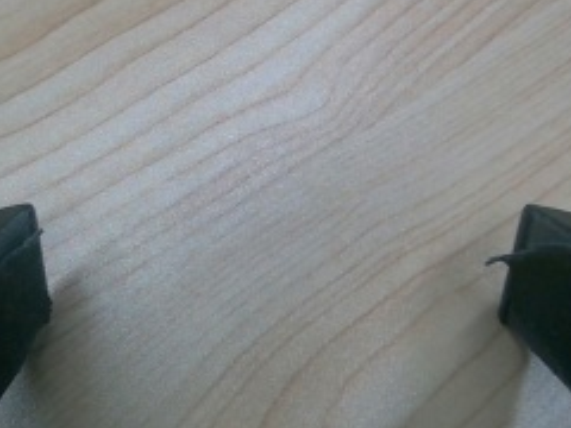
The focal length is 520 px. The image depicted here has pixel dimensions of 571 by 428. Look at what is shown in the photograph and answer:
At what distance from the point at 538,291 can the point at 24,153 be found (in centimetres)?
10.4

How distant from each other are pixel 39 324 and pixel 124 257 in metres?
0.021

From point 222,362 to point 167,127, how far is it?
0.054m

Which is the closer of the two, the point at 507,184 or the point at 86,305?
the point at 86,305

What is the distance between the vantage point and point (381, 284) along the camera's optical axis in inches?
4.09

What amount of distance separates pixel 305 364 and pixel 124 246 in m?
0.043

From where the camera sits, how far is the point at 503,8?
14.1 centimetres

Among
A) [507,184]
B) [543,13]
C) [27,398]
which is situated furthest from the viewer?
[543,13]

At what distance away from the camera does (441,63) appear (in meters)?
0.131

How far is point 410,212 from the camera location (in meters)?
0.112

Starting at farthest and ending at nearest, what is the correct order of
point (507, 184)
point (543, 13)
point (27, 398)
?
1. point (543, 13)
2. point (507, 184)
3. point (27, 398)

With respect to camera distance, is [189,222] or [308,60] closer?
[189,222]

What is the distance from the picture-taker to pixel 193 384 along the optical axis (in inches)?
3.60

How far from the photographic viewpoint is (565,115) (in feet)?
0.417

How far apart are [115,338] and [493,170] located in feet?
0.287

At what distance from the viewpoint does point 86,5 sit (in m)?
0.130

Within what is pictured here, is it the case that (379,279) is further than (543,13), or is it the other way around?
(543,13)

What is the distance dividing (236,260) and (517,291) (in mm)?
51

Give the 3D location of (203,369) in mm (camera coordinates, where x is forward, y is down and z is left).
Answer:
(93, 29, 15)

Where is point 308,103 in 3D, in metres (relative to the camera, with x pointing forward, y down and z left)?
(0.122, -0.025, -0.005)

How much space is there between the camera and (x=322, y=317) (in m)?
0.099

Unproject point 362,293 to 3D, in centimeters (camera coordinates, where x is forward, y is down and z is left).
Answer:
(10.2, 1.6, -1.5)

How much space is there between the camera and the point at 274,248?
105mm
